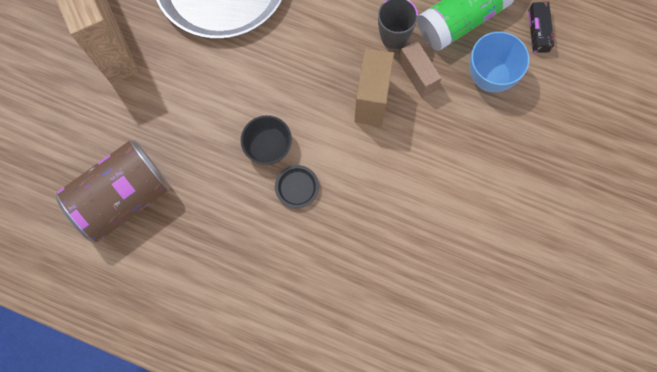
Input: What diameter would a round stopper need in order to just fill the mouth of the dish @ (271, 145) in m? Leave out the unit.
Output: 0.057
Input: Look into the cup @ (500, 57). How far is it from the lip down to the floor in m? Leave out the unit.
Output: 0.050
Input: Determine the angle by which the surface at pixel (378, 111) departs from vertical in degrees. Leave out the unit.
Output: 0
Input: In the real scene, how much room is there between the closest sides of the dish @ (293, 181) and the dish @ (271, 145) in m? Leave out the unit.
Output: 0.011
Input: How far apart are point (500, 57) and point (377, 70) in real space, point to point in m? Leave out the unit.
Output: 0.183
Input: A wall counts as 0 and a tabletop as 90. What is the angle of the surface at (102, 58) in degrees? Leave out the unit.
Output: 0
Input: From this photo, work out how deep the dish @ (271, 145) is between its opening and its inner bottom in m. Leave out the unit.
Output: 0.020
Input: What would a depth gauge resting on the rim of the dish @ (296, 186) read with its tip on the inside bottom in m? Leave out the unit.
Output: 0.007
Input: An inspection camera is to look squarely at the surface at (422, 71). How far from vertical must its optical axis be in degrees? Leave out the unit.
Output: 1
